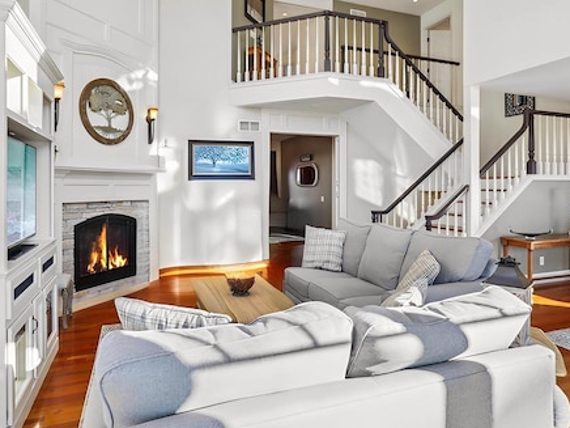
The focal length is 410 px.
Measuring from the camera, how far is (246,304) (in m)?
3.22

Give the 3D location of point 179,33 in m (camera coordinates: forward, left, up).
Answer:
(6.02, 1.59, 2.73)

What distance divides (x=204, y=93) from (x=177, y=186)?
150 centimetres

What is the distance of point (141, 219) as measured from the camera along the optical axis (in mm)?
5519

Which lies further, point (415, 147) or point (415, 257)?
point (415, 147)

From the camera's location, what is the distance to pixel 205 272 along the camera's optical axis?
20.7ft

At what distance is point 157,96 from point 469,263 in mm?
4554

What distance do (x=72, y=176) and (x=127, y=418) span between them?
4155 mm

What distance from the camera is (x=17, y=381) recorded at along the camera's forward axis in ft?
8.04

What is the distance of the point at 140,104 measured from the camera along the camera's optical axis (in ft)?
17.3

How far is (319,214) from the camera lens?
10183 millimetres

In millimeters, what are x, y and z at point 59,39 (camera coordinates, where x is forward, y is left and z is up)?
(4256, 2425, 1872)

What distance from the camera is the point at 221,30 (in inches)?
248

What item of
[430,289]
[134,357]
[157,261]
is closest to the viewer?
[134,357]

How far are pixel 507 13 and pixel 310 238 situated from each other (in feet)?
11.5

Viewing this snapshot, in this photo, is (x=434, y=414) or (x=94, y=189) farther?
(x=94, y=189)

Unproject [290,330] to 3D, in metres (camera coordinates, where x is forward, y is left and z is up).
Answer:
(1.25, -0.02, -0.35)

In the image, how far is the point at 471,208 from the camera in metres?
5.55

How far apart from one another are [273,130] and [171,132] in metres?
1.71

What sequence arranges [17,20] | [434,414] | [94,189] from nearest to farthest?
[434,414]
[17,20]
[94,189]

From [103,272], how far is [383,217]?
439 cm

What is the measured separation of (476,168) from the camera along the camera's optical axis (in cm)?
553

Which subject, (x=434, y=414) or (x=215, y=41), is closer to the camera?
(x=434, y=414)
